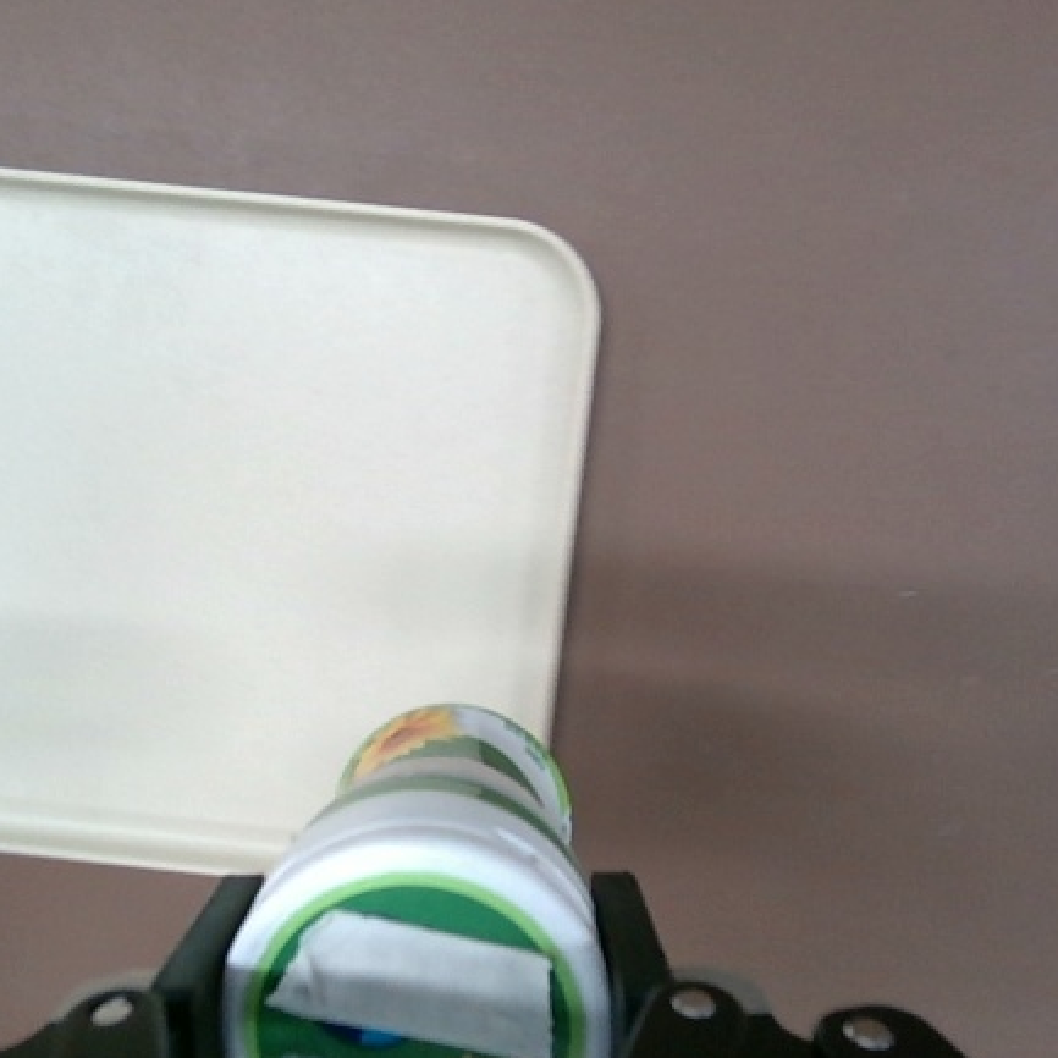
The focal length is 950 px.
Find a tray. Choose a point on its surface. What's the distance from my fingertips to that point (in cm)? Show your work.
Where the fingertips would meet: pixel (431, 906), depth ≈ 15.5 cm
Tray: pixel (113, 494), depth ≈ 36.7 cm
Forward = object depth - fingertip depth = 36.7 - 15.5 = 21.2 cm
Right of the fingertips ≈ -13.7 cm
Down from the fingertips ≈ -8.8 cm
Distance = √(forward² + right² + down²) = √(21.2² + (-13.7)² + (-8.8)²) = 26.7 cm
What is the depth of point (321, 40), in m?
0.330
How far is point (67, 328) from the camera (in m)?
0.353
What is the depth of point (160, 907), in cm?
40.8
